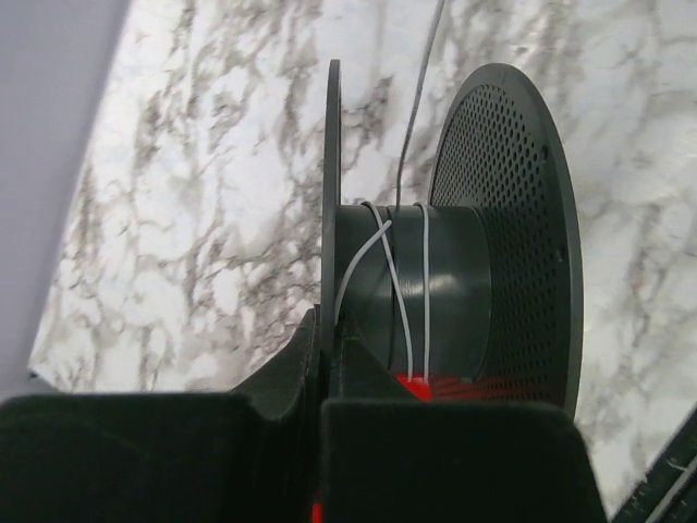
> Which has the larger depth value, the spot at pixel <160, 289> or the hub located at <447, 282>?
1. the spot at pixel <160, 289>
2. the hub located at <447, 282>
1
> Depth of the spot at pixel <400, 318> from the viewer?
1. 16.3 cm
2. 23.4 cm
1
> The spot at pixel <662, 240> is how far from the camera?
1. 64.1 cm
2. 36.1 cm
2
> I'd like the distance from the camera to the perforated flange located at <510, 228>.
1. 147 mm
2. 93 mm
1
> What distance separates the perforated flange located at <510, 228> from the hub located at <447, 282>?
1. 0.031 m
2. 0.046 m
1
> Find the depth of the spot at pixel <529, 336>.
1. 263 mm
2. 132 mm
2
